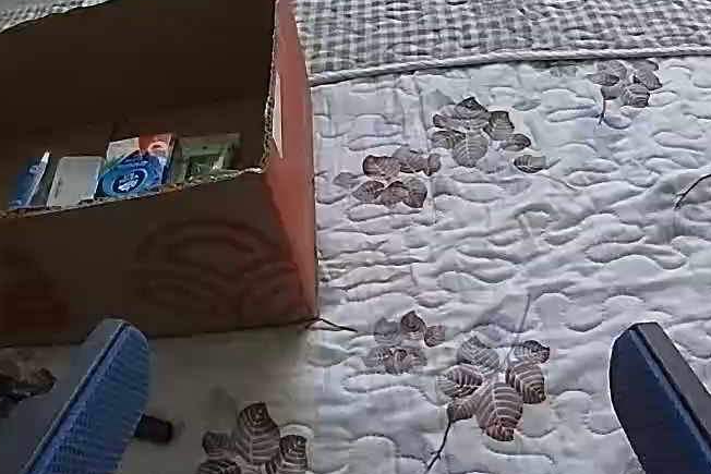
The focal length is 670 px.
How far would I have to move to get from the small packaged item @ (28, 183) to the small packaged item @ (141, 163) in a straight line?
about 10.9cm
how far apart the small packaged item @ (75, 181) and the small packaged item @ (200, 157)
about 9.3cm
